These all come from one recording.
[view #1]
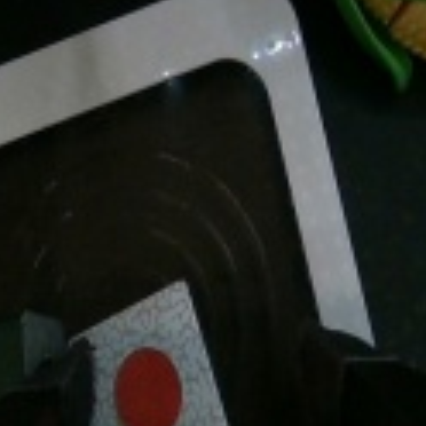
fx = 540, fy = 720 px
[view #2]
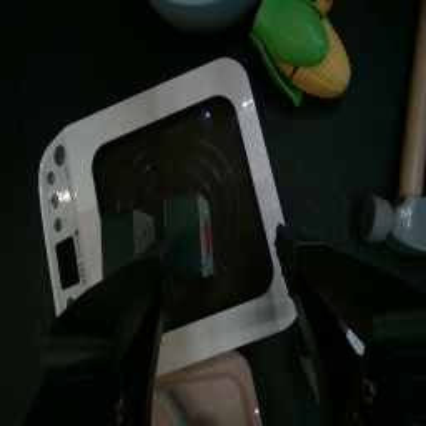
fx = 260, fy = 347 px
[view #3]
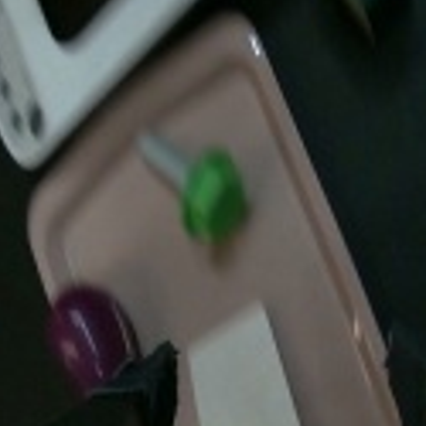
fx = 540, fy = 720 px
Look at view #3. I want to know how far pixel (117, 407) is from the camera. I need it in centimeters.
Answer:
10.6
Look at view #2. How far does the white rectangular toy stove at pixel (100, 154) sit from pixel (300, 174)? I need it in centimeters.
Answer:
16.1
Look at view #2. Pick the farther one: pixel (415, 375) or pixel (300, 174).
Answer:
pixel (300, 174)
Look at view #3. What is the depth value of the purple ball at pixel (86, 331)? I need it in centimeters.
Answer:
25.1
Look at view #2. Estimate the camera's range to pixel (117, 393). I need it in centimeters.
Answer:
7.2
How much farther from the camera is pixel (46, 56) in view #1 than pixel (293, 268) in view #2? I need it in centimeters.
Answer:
5.7
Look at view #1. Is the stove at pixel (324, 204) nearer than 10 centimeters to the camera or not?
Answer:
No.
